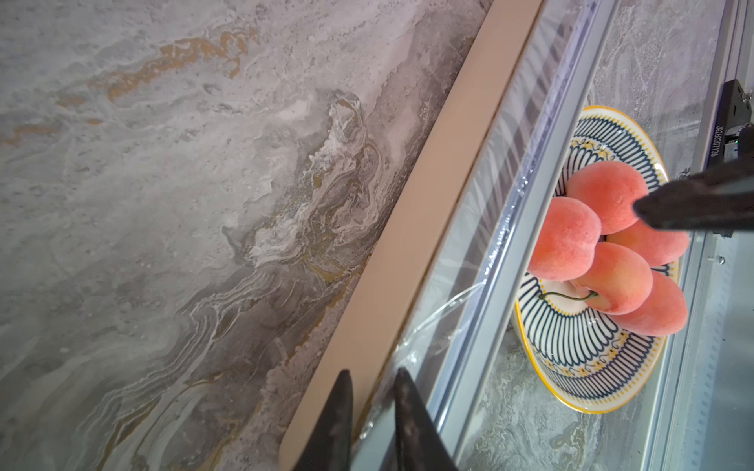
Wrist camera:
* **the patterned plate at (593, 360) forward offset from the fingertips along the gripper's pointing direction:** 8.7cm
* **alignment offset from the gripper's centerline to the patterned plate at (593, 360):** right: 18.2cm; down: 10.0cm
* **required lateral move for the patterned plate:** right
